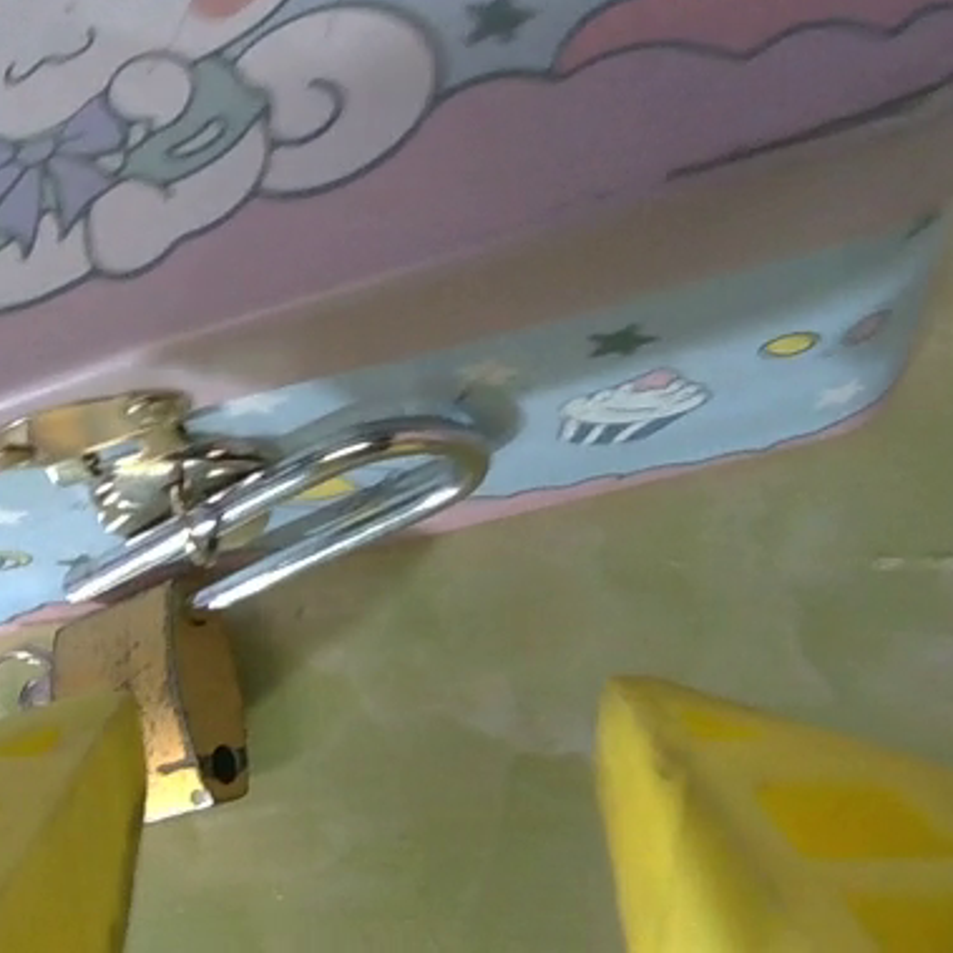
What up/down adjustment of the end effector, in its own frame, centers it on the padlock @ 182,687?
down by 2.4 centimetres
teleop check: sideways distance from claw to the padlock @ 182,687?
left by 2.4 centimetres
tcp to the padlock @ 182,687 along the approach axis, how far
3.1 centimetres
